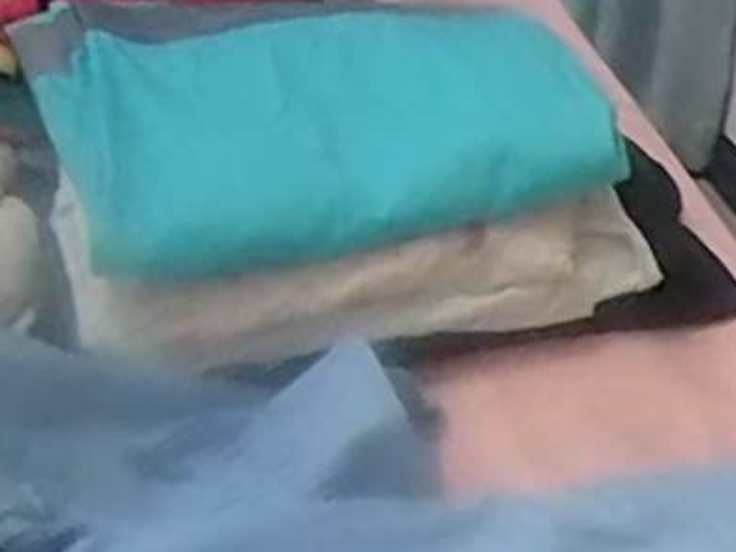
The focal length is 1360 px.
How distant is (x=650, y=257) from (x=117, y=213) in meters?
0.276

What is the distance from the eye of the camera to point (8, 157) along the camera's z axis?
0.799 metres

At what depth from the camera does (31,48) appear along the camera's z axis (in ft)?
2.522

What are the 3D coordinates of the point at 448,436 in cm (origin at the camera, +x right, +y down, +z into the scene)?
(3.9, 7.8, 65.8)

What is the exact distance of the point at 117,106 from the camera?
0.648m

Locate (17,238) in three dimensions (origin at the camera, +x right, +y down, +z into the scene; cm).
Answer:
(-17.9, -1.9, 70.9)

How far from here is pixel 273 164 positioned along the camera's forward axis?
0.658 metres

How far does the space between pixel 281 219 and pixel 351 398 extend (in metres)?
0.090

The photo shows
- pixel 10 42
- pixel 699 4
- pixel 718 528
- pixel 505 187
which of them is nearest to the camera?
pixel 718 528

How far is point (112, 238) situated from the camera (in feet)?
2.047

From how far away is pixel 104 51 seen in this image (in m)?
0.671

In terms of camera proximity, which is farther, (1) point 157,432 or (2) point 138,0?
(2) point 138,0

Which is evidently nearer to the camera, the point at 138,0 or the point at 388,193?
the point at 388,193

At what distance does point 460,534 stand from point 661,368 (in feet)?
0.588

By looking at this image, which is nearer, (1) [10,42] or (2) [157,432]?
(2) [157,432]

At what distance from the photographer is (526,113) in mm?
688

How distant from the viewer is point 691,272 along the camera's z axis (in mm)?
723

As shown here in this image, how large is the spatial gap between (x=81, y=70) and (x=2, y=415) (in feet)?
0.556

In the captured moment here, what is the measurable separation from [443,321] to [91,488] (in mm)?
186

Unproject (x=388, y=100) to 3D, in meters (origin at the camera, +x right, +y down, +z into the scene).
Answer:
(0.011, -0.090, 0.699)

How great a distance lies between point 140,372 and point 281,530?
0.104 metres

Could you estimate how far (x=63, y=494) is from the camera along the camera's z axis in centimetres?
59.4

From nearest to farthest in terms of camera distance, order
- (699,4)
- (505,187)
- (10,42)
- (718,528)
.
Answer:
1. (718,528)
2. (505,187)
3. (10,42)
4. (699,4)
